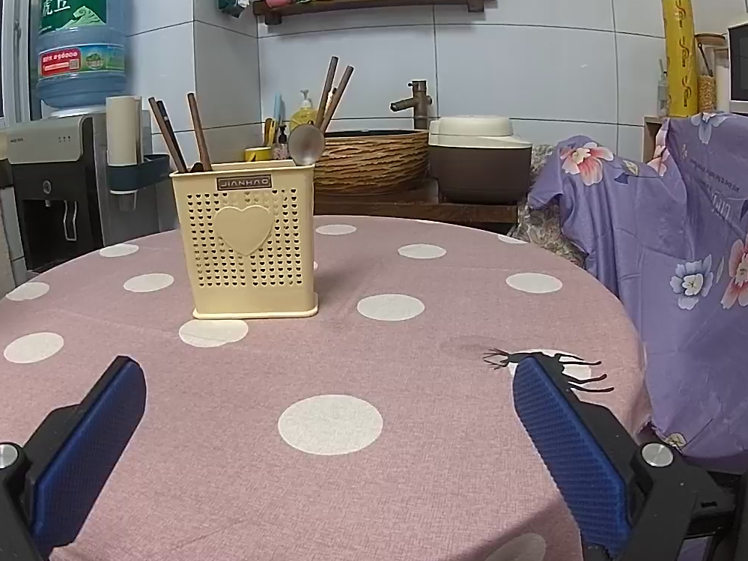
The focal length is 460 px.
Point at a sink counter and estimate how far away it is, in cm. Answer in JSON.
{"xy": [402, 183], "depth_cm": 111.0}
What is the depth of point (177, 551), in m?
0.184
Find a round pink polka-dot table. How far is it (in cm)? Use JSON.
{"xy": [328, 386], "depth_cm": 34.3}
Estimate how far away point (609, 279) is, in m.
0.805
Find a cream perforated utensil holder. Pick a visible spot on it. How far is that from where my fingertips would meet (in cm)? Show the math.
Where the fingertips would meet: at (332, 353), depth ≈ 12.9 cm
Cream perforated utensil holder: at (250, 240), depth ≈ 44.7 cm
Ahead = object depth - fingertip depth = 44.7 - 12.9 = 31.8 cm
Right of the fingertips ≈ -7.8 cm
Down from the fingertips ≈ -2.3 cm
Total distance = sqrt(ahead^2 + right^2 + down^2) = sqrt(31.8^2 + (-7.8)^2 + (-2.3)^2) = 32.8 cm
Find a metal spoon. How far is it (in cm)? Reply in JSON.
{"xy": [307, 145], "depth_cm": 43.8}
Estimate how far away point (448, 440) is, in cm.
26.8
